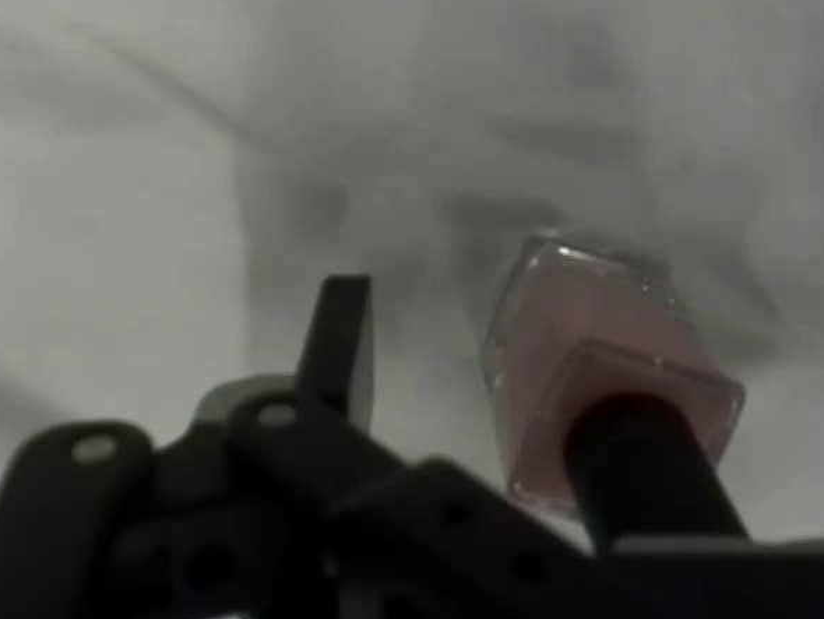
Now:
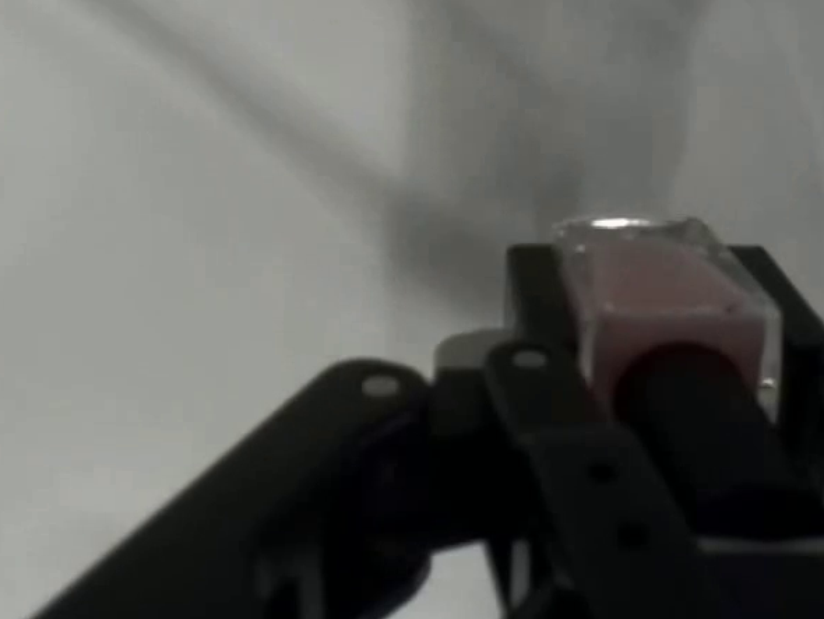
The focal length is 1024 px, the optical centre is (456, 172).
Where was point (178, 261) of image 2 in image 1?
out of view
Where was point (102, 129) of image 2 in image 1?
out of view
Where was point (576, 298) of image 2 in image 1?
on the gripper
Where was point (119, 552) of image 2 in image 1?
on the gripper
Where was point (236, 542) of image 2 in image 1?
on the gripper
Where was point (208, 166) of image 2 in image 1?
out of view
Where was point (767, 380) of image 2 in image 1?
on the gripper
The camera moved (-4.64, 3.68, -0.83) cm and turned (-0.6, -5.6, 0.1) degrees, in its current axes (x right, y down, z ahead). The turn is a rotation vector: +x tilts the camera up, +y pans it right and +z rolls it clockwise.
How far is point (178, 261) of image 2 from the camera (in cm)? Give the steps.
In image 1: out of view, so can't triangulate
Estimated depth: about 20.2 cm
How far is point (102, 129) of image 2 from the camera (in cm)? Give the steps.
In image 1: out of view, so can't triangulate
Estimated depth: about 19.5 cm
